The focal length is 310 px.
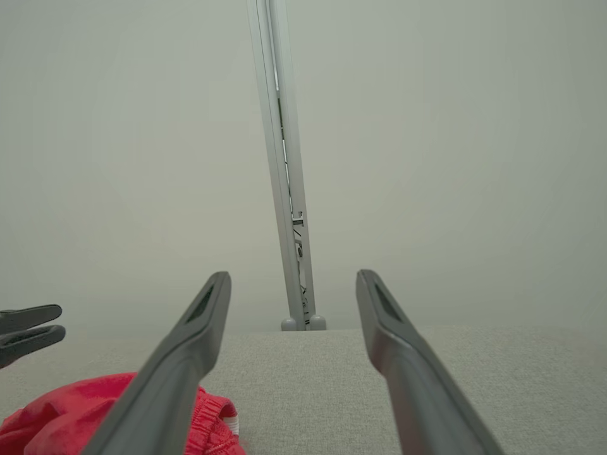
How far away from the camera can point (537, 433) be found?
0.252 meters

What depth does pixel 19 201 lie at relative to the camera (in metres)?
0.704

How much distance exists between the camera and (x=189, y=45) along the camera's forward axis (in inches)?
24.53

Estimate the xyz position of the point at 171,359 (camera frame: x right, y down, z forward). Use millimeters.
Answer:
(-30, 31, 68)

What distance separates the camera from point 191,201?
2.258 ft

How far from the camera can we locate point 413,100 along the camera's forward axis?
62.6 centimetres

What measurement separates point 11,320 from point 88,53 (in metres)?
0.663

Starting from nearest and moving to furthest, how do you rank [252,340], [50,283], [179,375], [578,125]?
[179,375]
[252,340]
[578,125]
[50,283]

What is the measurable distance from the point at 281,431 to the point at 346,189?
0.495 m

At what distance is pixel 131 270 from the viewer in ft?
2.390

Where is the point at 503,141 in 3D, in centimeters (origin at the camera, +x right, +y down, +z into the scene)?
(39.0, -16.8, 63.0)

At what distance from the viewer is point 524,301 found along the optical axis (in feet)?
2.274

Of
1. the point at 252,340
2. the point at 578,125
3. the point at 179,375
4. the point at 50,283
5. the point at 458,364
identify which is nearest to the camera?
the point at 179,375

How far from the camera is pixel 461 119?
2.057 feet

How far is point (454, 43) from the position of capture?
1.975 feet

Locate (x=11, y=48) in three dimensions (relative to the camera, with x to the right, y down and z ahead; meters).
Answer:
(-0.619, -0.383, 0.633)

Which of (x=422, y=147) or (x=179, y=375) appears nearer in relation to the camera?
(x=179, y=375)

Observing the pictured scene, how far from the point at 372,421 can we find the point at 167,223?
60.0 cm

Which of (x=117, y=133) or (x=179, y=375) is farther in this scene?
(x=117, y=133)

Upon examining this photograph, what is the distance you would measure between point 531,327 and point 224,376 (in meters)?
0.427

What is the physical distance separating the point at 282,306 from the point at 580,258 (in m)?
0.655

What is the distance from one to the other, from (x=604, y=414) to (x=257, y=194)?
60.8 cm

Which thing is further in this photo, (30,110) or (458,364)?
(30,110)
